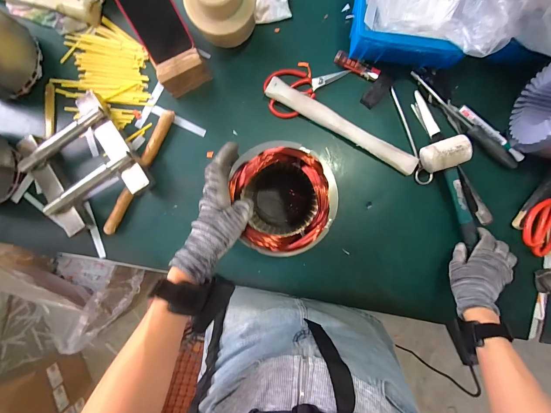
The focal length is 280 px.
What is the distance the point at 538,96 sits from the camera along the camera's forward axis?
1.458 ft

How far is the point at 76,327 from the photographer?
0.834 meters

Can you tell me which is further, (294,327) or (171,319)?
(294,327)

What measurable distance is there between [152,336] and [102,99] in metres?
0.449

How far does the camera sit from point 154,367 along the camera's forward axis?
284 millimetres

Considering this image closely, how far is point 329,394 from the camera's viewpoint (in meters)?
0.327

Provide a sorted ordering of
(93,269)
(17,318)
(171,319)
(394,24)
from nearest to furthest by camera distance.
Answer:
(171,319) < (394,24) < (93,269) < (17,318)

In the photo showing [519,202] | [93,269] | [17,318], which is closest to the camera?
[519,202]

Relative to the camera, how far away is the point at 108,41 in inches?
20.90

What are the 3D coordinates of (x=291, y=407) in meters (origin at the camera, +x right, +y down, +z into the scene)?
(0.018, 0.230, 0.324)

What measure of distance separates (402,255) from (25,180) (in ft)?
2.370

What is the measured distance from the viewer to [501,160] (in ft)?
1.663

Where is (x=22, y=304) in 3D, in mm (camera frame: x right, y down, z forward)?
(-1123, 434, 1255)

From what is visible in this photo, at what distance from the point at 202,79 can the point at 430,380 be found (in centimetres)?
145.8

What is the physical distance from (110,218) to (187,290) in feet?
0.972

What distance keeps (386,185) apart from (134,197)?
46.9cm

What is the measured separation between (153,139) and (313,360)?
0.447 meters

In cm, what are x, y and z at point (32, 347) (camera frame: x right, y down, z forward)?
(-106.5, 61.7, 123.9)

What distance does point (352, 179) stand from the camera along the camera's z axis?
0.526 metres

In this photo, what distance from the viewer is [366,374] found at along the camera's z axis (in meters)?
0.384

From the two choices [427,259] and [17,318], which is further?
[17,318]

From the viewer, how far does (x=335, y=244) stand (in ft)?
1.761

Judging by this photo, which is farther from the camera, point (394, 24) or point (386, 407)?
point (394, 24)
